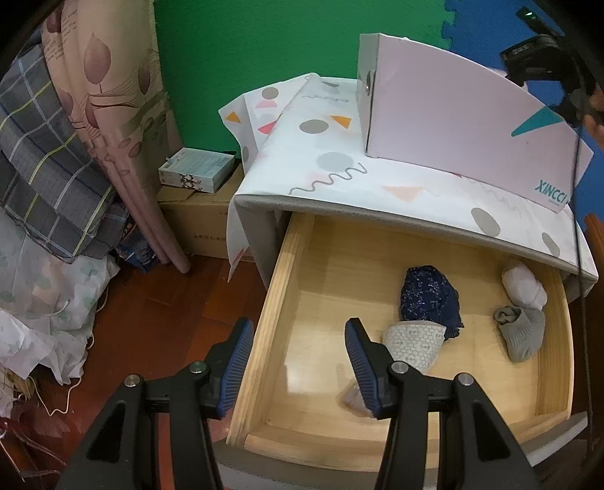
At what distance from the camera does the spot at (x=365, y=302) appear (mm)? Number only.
261
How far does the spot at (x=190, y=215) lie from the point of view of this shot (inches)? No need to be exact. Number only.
21
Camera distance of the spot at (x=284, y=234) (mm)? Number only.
245
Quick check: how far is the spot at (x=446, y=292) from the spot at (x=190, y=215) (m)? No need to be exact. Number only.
0.55
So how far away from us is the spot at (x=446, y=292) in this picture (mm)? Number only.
228
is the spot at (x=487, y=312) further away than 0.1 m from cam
Yep.
